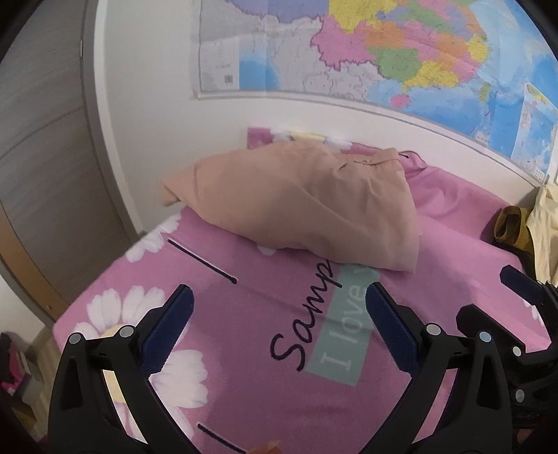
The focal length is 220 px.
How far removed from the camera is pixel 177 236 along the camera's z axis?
0.272 metres

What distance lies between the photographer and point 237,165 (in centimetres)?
24.4

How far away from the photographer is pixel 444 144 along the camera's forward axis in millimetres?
258

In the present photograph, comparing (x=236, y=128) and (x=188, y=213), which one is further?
(x=236, y=128)

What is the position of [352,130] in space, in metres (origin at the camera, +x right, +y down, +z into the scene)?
(0.124, -0.160, 0.323)

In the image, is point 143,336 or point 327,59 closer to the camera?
point 143,336

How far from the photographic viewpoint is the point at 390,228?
0.203 m

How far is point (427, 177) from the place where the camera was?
309 mm

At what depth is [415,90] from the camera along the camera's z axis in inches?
9.15

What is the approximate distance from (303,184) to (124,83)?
0.694 meters

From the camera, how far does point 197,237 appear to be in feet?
0.903

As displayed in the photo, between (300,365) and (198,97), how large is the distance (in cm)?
50.9

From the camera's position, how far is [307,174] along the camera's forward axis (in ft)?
0.765

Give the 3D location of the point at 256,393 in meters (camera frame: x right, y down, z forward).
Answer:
(-0.017, 0.131, 0.132)

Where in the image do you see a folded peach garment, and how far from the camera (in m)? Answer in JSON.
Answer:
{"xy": [296, 206], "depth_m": 0.215}

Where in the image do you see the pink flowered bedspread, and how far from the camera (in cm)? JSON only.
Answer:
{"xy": [244, 332], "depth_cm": 17.9}

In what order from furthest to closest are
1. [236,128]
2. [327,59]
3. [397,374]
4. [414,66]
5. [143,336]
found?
1. [236,128]
2. [327,59]
3. [414,66]
4. [397,374]
5. [143,336]

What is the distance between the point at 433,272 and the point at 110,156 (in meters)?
1.086

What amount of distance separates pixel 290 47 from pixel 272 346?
1.365 ft
